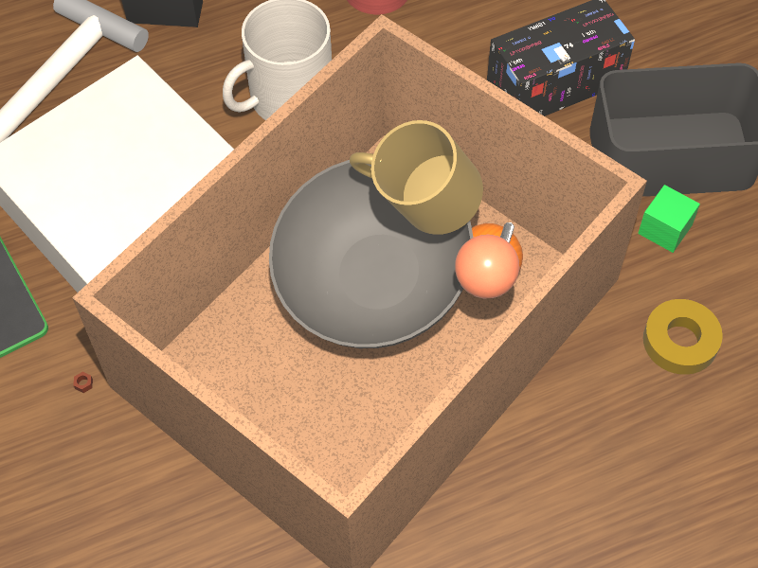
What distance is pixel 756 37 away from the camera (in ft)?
4.731

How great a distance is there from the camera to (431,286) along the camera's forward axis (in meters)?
1.249

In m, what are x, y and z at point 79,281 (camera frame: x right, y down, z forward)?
(-0.282, -0.002, 1.237)

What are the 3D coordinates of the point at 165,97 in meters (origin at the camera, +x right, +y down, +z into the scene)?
(-0.214, -0.187, 1.318)

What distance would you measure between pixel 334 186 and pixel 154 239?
0.719 feet

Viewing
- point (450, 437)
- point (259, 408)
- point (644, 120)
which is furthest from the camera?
point (644, 120)

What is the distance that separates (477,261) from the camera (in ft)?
3.720

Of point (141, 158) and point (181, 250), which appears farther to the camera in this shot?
point (141, 158)

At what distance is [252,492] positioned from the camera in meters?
1.141

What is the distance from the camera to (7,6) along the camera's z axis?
147.4cm

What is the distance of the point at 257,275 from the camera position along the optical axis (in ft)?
4.231

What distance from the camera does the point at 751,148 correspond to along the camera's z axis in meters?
1.276

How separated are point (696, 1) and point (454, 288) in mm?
497

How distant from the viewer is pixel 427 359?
1.242 metres

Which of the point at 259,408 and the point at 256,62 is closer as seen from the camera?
the point at 259,408

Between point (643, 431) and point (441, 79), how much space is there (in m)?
0.376

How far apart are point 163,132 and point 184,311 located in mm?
188
